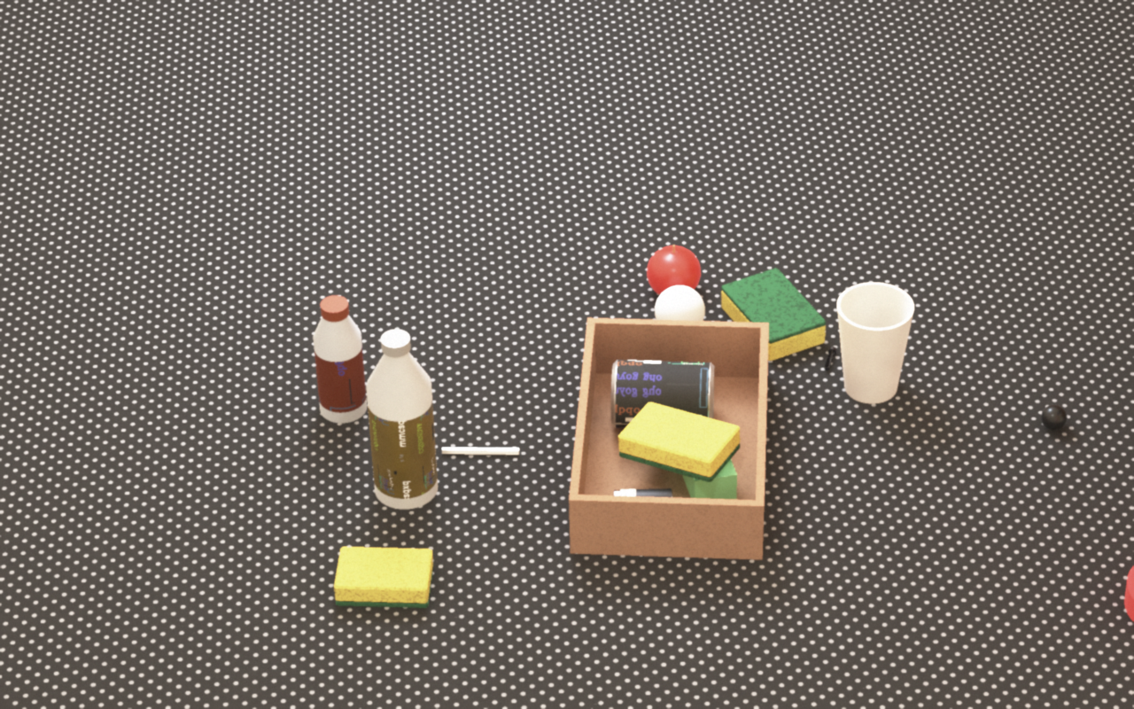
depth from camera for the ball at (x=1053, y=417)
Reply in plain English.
Looks like 3.19 m.
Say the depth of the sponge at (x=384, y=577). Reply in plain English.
It's 3.01 m away.
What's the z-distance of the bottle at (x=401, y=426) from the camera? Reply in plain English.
The bottle at (x=401, y=426) sits about 3.06 m away.
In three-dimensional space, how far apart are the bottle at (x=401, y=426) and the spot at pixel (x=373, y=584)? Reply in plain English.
Around 0.17 m, point to point.
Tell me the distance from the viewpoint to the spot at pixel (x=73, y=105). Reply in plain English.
3.73 m or so.
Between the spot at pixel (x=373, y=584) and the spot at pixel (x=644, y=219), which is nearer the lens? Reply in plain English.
The spot at pixel (x=373, y=584) is the nearer one.
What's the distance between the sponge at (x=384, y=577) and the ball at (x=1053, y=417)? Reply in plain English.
Around 0.75 m.
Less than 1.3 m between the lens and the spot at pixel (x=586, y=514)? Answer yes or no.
no
